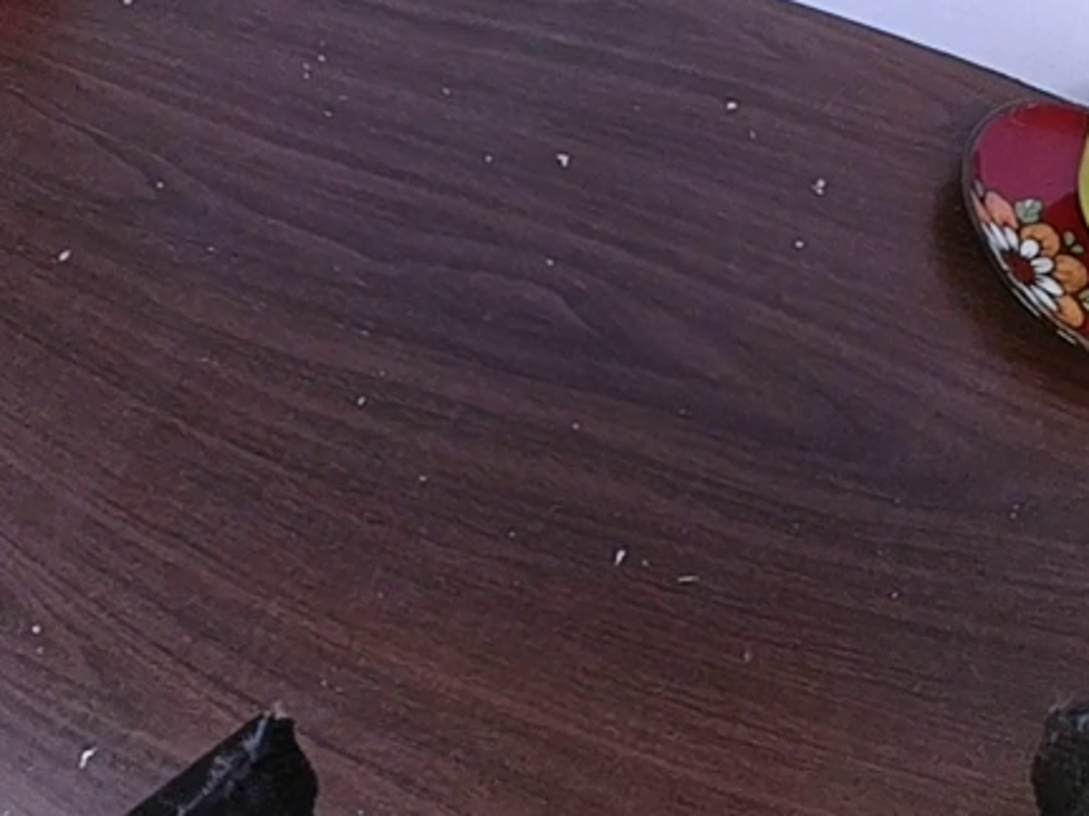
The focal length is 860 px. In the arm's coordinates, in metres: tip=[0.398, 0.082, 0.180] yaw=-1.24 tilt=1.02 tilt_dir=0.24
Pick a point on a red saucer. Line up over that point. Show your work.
Red saucer: pixel (1019, 175)
Spot straight below the gripper: (604, 808)
Gap right in the image: about 0.187 m
Gap up in the image: about 0.258 m
Image right, in the arm's axes = (cos(yaw), sin(yaw)) = (cos(-1.24), sin(-1.24)) = (0.325, -0.946)
Image up, in the arm's axes = (-sin(yaw), cos(yaw)) = (0.946, 0.325)
Move = gap right * image right + gap up * image up = 0.187 * (0.325, -0.946) + 0.258 * (0.946, 0.325) = (0.305, -0.093) m
New position = tip + move = (0.398, 0.082) + (0.305, -0.093) = (0.703, -0.011) m
Length of the move = sqrt(0.305^2 + (-0.093)^2) = 0.319 m
Lined up to begin with (within 0.02 m)? 0.319 >= 0.02, so no
